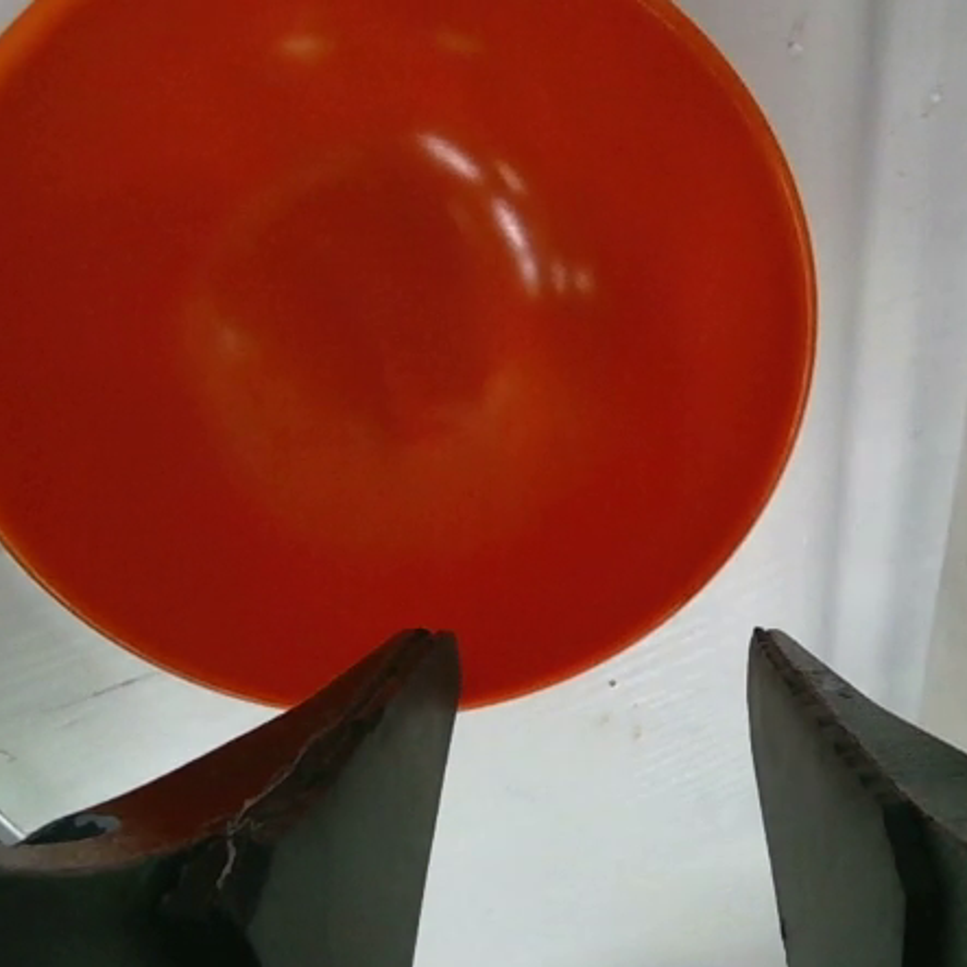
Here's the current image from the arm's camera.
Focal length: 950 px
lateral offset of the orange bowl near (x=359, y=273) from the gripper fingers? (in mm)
40 left
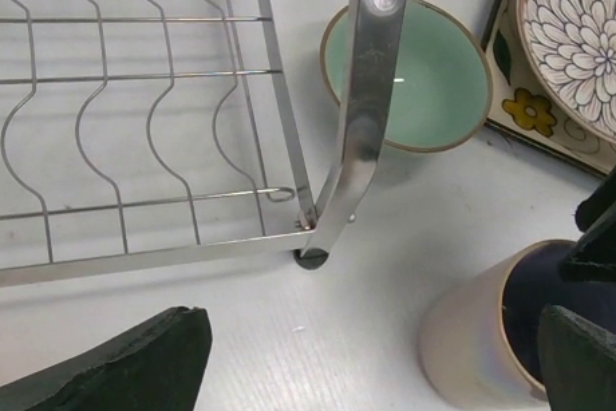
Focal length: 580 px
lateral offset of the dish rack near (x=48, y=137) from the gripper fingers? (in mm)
208 left
